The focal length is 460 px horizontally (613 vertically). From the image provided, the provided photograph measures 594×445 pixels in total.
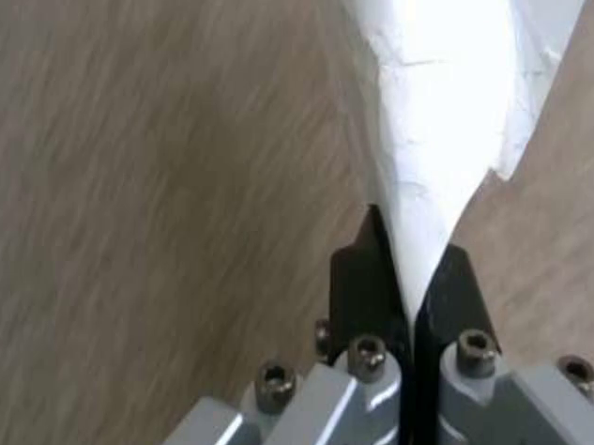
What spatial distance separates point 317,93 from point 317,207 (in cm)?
3.6

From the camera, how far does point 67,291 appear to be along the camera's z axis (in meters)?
0.15

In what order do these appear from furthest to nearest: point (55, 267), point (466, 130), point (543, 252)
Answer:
point (543, 252)
point (55, 267)
point (466, 130)

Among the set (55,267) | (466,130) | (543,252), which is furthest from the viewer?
(543,252)

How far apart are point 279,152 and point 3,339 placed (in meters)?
0.10

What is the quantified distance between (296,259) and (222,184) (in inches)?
1.35

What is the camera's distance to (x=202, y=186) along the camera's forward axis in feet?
0.55

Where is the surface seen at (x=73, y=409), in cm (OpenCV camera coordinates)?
(-6.9, 4.4, 14.9)

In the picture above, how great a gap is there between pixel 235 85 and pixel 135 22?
0.04 m

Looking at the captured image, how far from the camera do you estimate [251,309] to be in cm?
16.9

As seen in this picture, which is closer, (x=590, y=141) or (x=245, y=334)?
(x=245, y=334)

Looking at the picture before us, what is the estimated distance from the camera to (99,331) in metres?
0.15

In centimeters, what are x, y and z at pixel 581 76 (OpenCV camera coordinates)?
(15.8, -6.1, 23.8)

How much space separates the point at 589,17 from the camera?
0.25 m

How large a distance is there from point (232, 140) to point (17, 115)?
2.63 inches

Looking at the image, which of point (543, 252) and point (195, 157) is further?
point (543, 252)

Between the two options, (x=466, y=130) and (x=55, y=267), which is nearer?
(x=466, y=130)

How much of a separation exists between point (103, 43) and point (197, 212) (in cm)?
5.3

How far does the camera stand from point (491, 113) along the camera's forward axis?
0.11 metres

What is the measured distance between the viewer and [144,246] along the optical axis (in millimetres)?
161

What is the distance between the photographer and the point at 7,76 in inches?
6.09

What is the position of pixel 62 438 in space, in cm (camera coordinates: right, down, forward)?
(-7.1, 5.0, 14.7)

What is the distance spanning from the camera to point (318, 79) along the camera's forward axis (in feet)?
0.62
